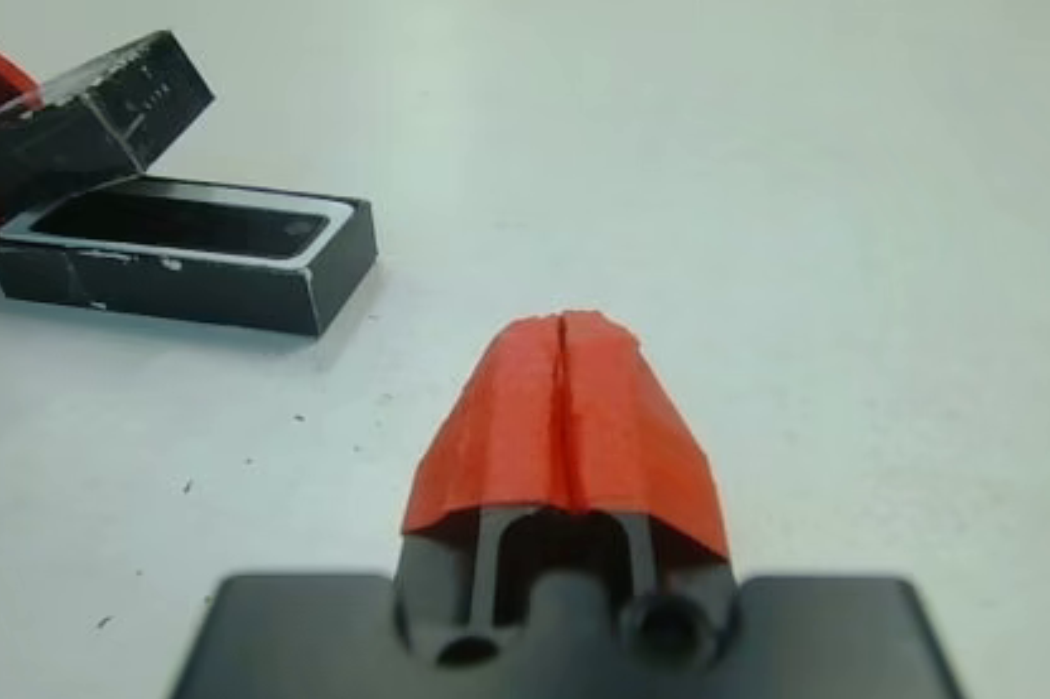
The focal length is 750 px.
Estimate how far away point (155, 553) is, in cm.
16.4
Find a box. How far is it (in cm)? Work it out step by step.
Pixel: (180, 283)
Opposite edges: (6, 225), (367, 272)
Size in pixels = sqrt((367 - 6)^2 + (272 - 225)^2) = 364 px
Real size: about 10.7 cm
Distance = focal length * real size / size in pixels = 750 * 10.7 / 364 = 22.0 cm
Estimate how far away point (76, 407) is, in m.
0.20
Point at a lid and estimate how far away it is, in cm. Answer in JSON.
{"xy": [79, 119], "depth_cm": 22.1}
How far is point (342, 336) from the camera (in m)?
0.22
